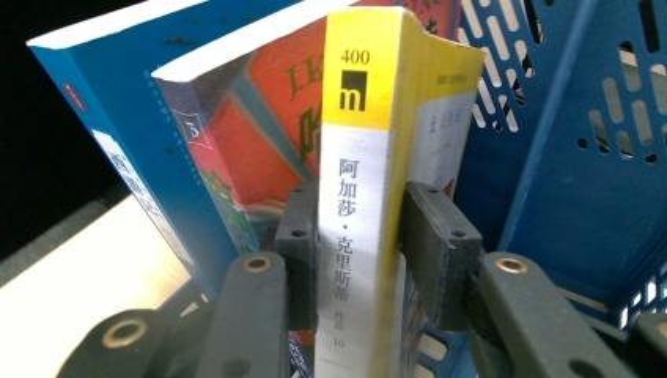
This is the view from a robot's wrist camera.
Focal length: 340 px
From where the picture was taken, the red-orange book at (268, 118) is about ten centimetres away.
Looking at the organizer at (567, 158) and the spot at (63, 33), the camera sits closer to the spot at (63, 33).
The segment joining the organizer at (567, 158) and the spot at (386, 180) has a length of twenty centimetres.
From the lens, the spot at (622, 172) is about twenty-one centimetres away.
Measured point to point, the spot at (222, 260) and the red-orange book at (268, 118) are twelve centimetres apart.
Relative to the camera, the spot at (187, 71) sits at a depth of eight centimetres.
